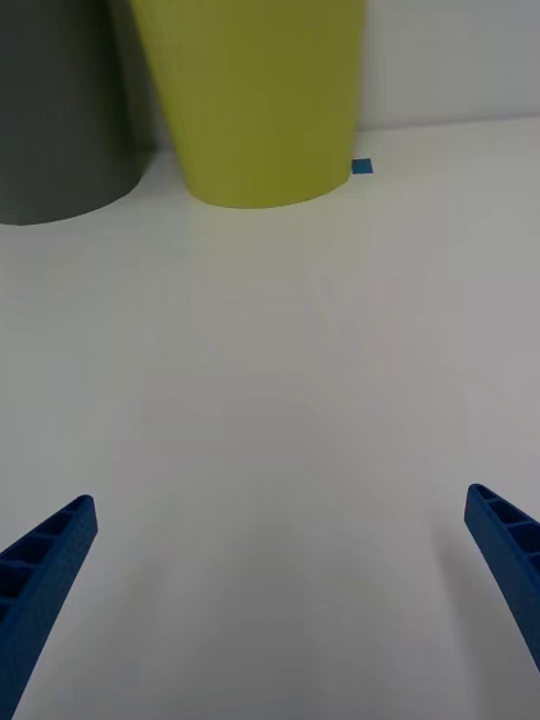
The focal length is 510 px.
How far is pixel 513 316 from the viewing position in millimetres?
282

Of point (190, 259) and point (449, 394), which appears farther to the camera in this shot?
point (190, 259)

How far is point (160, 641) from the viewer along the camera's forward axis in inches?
6.59

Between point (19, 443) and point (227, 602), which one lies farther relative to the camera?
point (19, 443)

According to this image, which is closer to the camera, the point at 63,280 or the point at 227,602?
the point at 227,602

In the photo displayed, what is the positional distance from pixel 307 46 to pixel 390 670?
0.372 meters

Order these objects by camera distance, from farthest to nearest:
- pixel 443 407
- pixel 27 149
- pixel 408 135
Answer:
pixel 408 135
pixel 27 149
pixel 443 407

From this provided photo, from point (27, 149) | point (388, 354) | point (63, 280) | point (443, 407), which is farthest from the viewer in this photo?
point (27, 149)

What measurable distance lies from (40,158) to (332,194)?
0.798ft

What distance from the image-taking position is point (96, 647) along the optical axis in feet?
0.551

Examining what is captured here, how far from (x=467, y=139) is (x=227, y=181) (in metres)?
0.267

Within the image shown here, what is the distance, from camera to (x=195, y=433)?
0.238 meters

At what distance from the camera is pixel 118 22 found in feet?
1.514

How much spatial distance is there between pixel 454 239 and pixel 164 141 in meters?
0.367

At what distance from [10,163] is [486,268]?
1.224ft

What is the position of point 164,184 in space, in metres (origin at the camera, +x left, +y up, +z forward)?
(0.103, 0.172, 0.494)

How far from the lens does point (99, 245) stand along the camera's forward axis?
401mm

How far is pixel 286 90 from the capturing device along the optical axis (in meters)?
0.367

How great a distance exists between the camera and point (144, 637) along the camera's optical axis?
16.9 cm

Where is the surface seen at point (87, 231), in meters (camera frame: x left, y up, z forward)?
(0.153, 0.108, 0.425)

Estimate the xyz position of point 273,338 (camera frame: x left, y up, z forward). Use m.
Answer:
(-0.002, 0.012, 0.288)

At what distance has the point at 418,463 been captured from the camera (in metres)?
0.212

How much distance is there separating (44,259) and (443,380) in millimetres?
310
